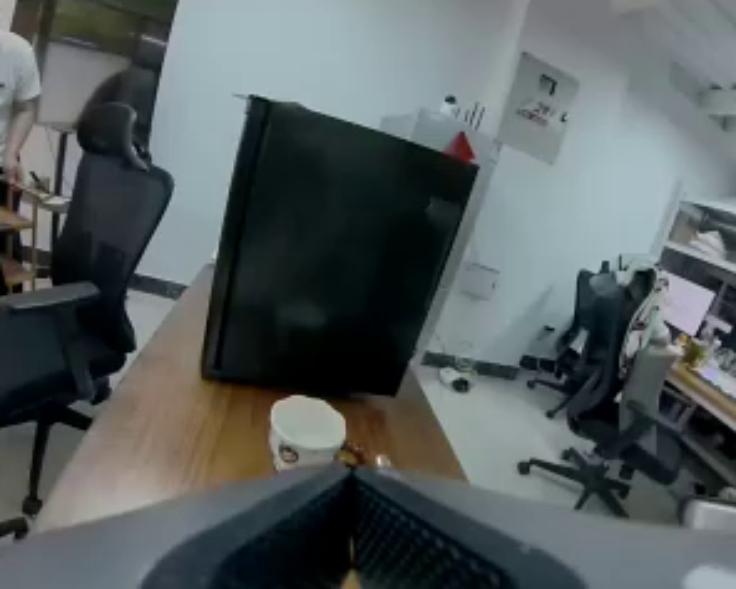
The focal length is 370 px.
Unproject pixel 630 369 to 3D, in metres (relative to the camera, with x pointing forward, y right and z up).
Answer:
(1.429, 1.124, -0.322)

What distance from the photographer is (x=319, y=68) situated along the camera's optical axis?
1.987m

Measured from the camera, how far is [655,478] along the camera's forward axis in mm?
1232

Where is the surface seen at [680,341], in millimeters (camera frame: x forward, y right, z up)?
(2218, 2181, -337)

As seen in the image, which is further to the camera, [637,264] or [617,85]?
[617,85]

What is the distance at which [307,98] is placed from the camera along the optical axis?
203.4cm

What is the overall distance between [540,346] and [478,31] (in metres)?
2.257

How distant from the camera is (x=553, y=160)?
7.395ft

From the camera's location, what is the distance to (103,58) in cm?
141.0

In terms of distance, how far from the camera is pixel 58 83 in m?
1.463

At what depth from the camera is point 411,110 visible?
2159mm

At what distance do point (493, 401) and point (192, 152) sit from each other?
2438 mm

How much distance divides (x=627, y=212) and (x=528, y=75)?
4.417ft

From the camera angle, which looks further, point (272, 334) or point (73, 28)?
point (73, 28)

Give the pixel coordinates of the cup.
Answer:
(307, 436)

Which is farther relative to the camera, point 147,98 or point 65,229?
point 147,98

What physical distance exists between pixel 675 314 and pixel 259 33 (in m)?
3.306

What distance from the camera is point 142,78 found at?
1387 millimetres
